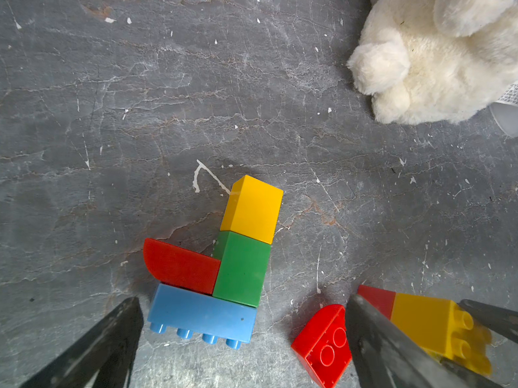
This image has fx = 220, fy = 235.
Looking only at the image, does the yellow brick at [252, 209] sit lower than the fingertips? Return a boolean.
false
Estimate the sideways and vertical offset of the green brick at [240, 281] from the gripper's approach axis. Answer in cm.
left 0.2cm / down 2.7cm
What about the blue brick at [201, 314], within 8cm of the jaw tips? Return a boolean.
true
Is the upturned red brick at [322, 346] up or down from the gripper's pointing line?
down
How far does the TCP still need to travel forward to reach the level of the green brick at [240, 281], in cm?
about 3.9cm
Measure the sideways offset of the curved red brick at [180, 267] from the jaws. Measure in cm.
left 3.7cm
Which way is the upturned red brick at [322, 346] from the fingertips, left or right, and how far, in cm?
right 5.9cm
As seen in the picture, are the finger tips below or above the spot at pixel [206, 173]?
below
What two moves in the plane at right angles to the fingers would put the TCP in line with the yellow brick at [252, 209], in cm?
right 0.7cm / up 0.6cm
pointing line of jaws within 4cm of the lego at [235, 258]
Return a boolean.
true
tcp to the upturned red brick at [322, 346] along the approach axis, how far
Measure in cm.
about 3.4cm
